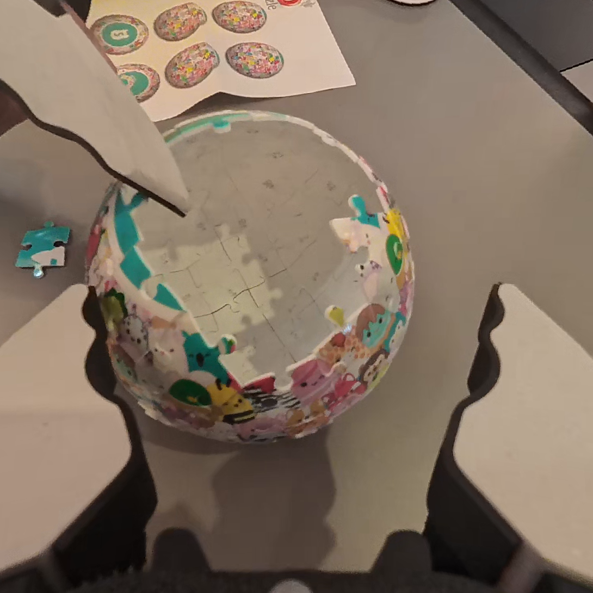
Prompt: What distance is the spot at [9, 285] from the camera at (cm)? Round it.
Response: That's 26 cm.

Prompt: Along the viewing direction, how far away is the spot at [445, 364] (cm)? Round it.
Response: It's 24 cm away.

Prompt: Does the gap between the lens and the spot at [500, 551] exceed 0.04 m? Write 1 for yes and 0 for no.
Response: 1

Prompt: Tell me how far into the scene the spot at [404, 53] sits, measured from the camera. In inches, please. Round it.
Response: Its depth is about 14 in.

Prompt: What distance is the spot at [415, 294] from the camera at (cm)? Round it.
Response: It's 26 cm away.

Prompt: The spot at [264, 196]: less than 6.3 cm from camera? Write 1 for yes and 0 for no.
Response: 0

